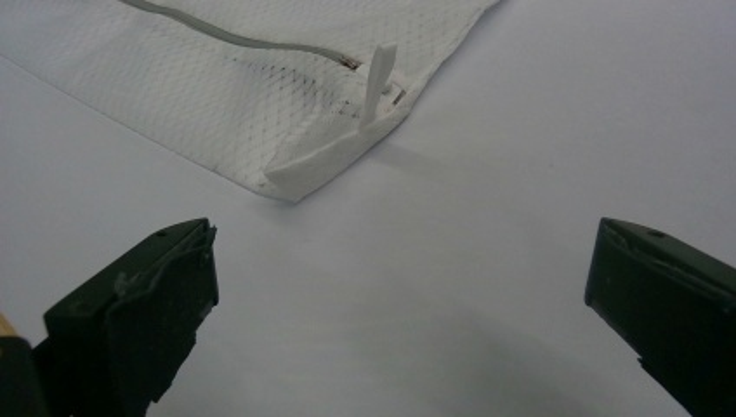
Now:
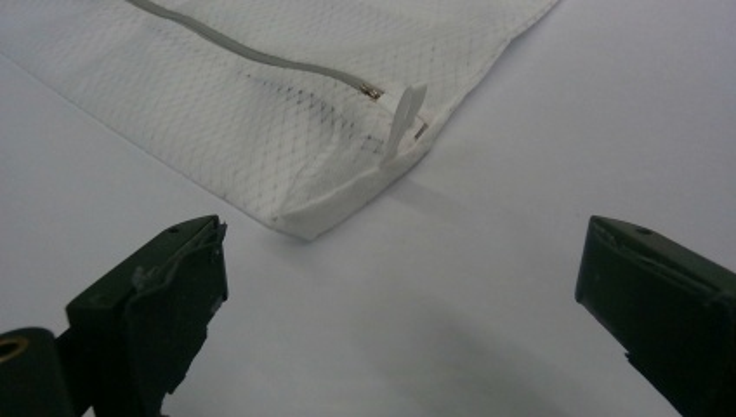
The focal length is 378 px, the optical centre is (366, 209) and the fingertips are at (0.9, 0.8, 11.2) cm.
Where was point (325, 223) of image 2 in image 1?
[309, 184]
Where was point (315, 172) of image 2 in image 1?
[297, 138]
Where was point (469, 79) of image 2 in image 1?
[445, 47]
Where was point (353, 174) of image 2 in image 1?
[333, 137]
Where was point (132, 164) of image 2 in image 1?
[127, 146]
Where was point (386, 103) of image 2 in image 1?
[364, 72]
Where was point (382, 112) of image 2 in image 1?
[361, 80]
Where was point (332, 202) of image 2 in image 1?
[315, 162]
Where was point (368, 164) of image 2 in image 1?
[348, 127]
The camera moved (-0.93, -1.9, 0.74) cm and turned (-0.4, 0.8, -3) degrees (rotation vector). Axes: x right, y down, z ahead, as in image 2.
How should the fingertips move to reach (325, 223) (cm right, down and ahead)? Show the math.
In image 1: (309, 184)
Lens distortion: small
Corrected for the turn = (309, 184) rotated by (0.4, -0.8, 3) degrees = (305, 178)
Disparity in y = 178 - 223 = -45 px
Pixels from centre = 178 - 209 = -31 px
Depth = (focal length · move down - pixels from centre · move ahead) / disparity = (378 · (-1.9) - (-31) · 0.74) / (-45) = (-718.2 - (-22.94)) / (-45) = -695.26 / (-45) = 15.5 cm
Right of the camera = (x - centre x) · depth / focal length = (325 - 366) · 15.5 / 378 = -1.7 cm
Down from the camera = (y - centre y) · depth / focal length = (223 - 209) · 15.5 / 378 = 0.6 cm
From the fingertips = (right, down, depth) - fingertips = (-1.7, 0.6, 15.5) - (0.9, 0.8, 11.2) = (-2.6, -0.2, 4.3) cm
Would closing now pinch that exact spot? no
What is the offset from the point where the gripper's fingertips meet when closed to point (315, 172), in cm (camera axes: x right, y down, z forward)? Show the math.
In image 1: (297, 138)
Lens distortion: small
Corrected for the turn = (297, 138) rotated by (0.4, -0.8, 3) degrees = (295, 131)
Disparity in y = 131 - 172 = -41 px
Pixels from centre = 131 - 209 = -78 px
Depth = (focal length · move down - pixels from centre · move ahead) / disparity = (378 · (-1.9) - (-78) · 0.74) / (-41) = (-718.2 - (-57.72)) / (-41) = -660.48 / (-41) = 16.1 cm
Right of the camera = (x - centre x) · depth / focal length = (315 - 366) · 16.1 / 378 = -2.2 cm
Down from the camera = (y - centre y) · depth / focal length = (172 - 209) · 16.1 / 378 = -1.6 cm
From the fingertips = (right, down, depth) - fingertips = (-2.2, -1.6, 16.1) - (0.9, 0.8, 11.2) = (-3.1, -2.4, 4.9) cm
Would closing now pinch that exact spot? no
